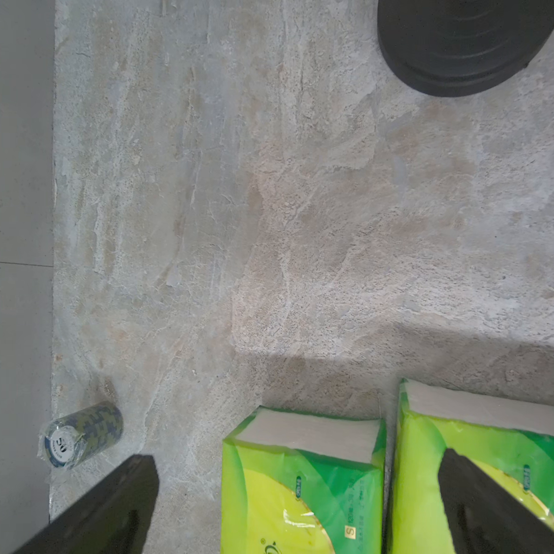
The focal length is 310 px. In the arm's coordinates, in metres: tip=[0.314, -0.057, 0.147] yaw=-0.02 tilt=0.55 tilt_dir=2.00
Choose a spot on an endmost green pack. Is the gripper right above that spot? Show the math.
Endmost green pack: pixel (304, 464)
Spot straight below the gripper: (348, 369)
Error right in the image ~ -0.017 m
Error up in the image ~ -0.037 m
Image right, in the arm's axes = (cos(yaw), sin(yaw)) = (cos(-0.02), sin(-0.02)) = (1.000, -0.020)
Image up, in the arm's axes = (-sin(yaw), cos(yaw)) = (0.020, 1.000)
Move = error right * image right + error up * image up = -0.017 * (1.000, -0.020) + (-0.037) * (0.020, 1.000) = (-0.018, -0.037) m
New position = tip + move = (0.314, -0.057) + (-0.018, -0.037) = (0.296, -0.094) m
Length of the move = sqrt((-0.018)**2 + (-0.037)**2) = 0.041 m
Lined up (within 0.02 m)? 0.041 >= 0.02, so no
